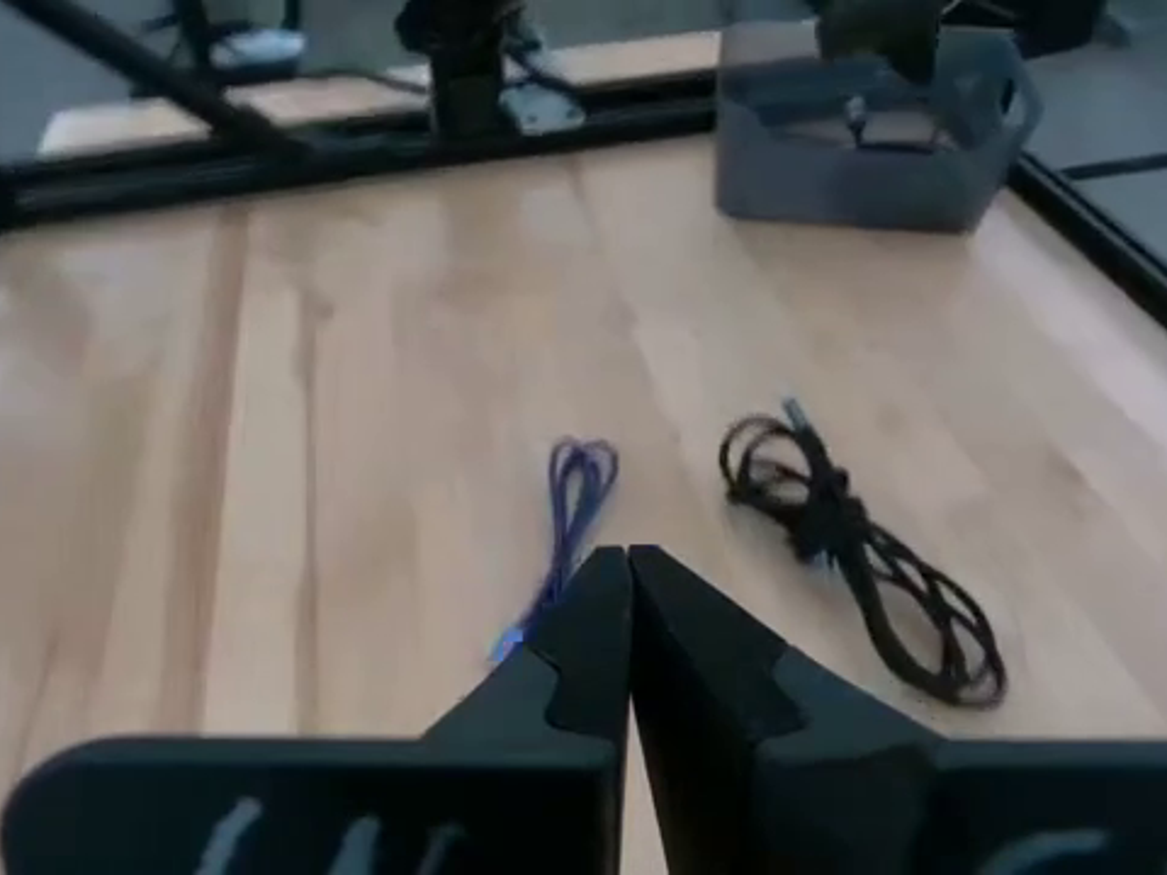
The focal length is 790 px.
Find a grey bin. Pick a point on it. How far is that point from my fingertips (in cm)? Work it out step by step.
Where the fingertips would meet: at (622, 574), depth ≈ 10.9 cm
Grey bin: at (917, 183), depth ≈ 48.1 cm
Ahead = object depth - fingertip depth = 48.1 - 10.9 = 37.2 cm
Right of the fingertips ≈ 21.8 cm
Down from the fingertips ≈ -17.7 cm
Distance = √(ahead² + right² + down²) = √(37.2² + 21.8² + (-17.7)²) = 46.6 cm
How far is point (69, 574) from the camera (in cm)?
36.1
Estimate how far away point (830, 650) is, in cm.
32.1
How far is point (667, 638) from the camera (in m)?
0.08
